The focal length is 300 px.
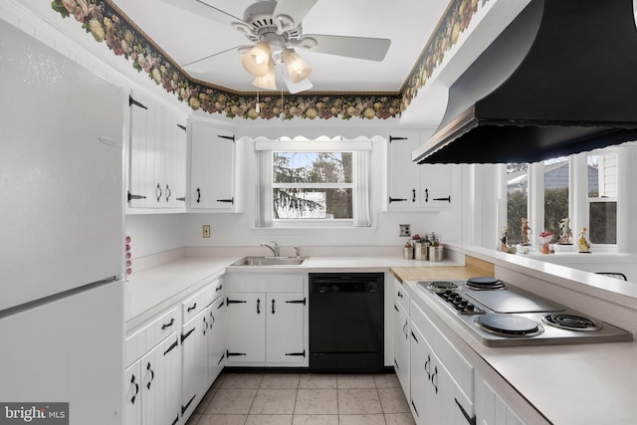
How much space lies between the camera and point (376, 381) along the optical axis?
2455mm

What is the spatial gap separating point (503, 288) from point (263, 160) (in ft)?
8.05

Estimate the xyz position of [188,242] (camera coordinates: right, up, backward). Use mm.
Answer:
(-1358, -312, -3186)

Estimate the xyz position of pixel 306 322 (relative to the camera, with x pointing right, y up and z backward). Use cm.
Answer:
(-10, -92, -254)

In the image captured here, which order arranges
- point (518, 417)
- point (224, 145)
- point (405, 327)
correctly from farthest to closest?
point (224, 145), point (405, 327), point (518, 417)

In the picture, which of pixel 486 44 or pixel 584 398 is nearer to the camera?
pixel 584 398

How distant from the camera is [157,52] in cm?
231

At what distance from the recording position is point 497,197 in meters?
3.12

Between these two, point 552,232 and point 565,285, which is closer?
point 565,285

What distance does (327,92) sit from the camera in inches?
120

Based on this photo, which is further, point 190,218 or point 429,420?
point 190,218

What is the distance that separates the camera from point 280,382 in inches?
96.3

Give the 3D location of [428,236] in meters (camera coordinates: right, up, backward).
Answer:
(1.13, -0.25, -3.14)

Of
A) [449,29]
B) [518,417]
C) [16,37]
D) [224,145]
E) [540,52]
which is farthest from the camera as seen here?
[224,145]

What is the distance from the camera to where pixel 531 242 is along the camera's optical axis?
3205 mm

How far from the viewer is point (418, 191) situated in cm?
297

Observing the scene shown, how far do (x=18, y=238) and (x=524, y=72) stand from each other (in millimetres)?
1519

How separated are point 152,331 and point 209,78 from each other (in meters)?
2.22

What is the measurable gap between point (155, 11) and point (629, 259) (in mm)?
4562

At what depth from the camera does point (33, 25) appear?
1.37 meters

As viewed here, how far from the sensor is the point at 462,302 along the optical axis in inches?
59.6

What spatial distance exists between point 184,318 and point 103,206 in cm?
119

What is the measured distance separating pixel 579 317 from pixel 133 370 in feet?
6.35
